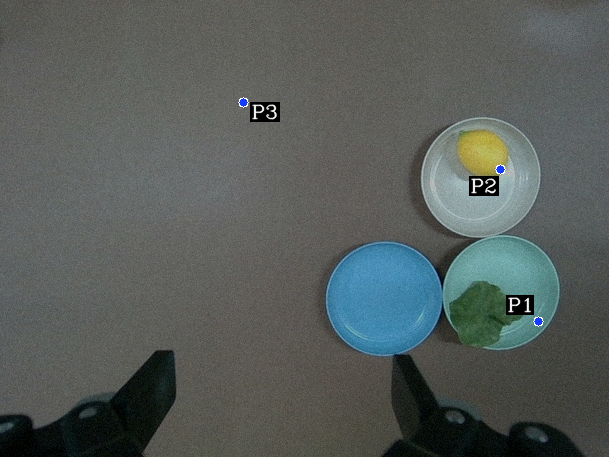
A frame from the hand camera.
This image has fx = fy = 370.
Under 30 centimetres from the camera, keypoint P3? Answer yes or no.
no
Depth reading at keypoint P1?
Roughly 62.8 centimetres from the viewpoint.
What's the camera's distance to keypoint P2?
That's 57.2 centimetres.
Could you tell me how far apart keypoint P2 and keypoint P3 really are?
Approximately 43.2 centimetres.
